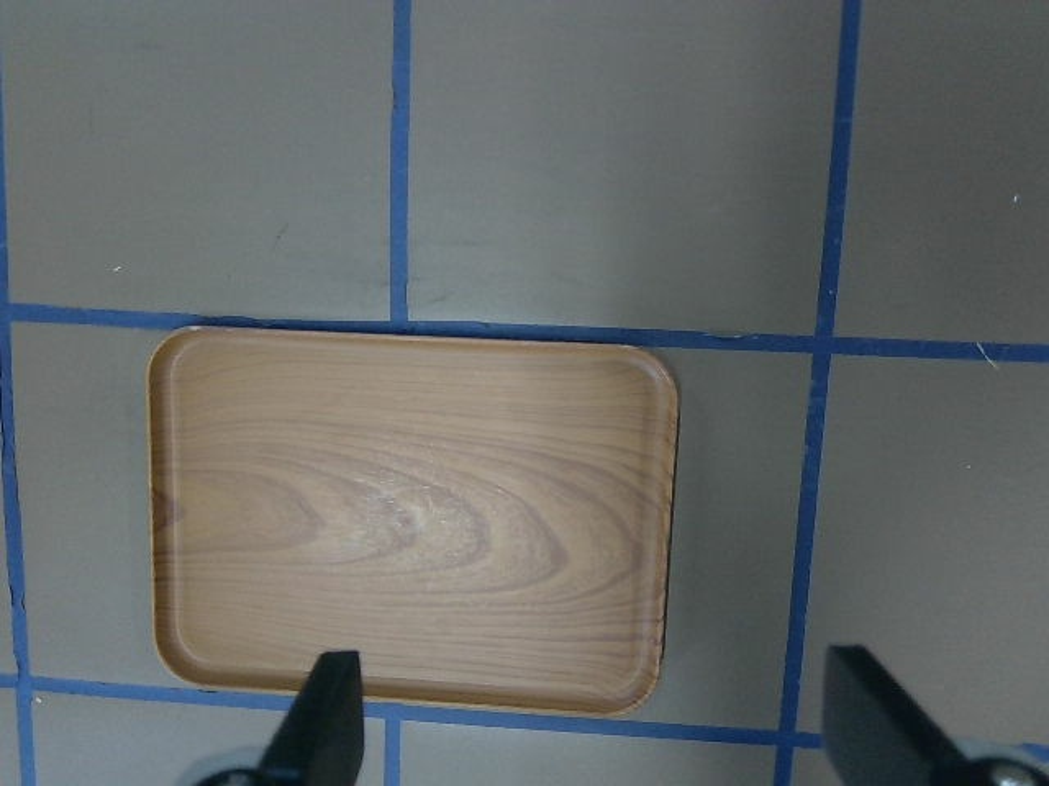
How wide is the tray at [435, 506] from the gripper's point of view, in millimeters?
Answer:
314 millimeters
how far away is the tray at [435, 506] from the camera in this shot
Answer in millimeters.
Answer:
459 millimeters
